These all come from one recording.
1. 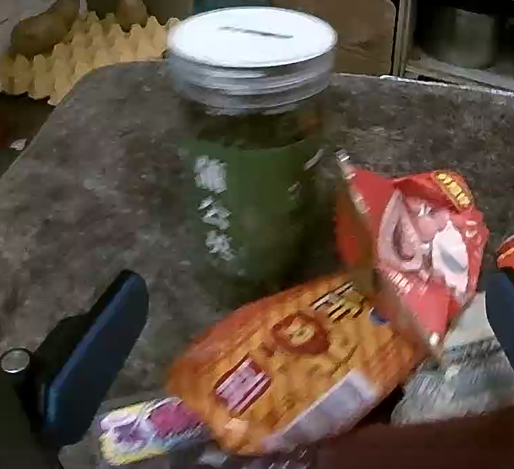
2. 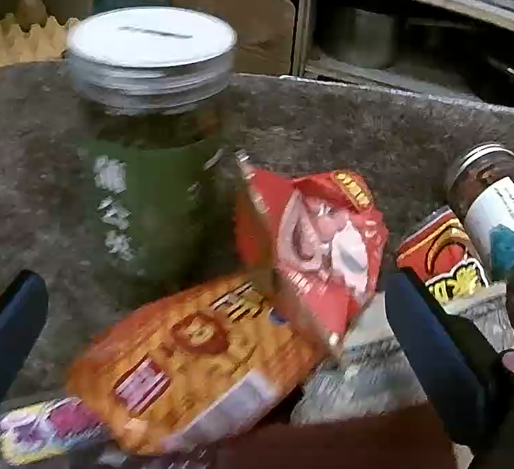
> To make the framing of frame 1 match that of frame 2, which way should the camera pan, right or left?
Right
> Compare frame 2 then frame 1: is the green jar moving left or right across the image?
Right
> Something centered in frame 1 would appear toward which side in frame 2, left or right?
Left
